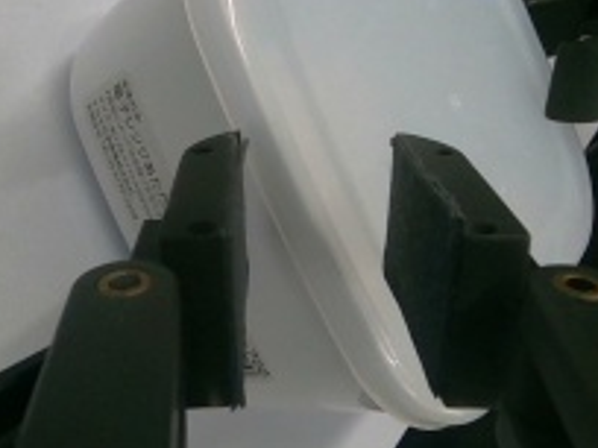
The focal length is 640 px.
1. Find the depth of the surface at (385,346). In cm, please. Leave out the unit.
10.9
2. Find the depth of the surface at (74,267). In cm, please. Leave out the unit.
14.1
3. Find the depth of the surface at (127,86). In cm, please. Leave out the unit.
12.4
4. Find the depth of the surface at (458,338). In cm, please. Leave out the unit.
8.2
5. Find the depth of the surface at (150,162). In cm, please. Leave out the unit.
12.3
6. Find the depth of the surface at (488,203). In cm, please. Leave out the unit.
8.3
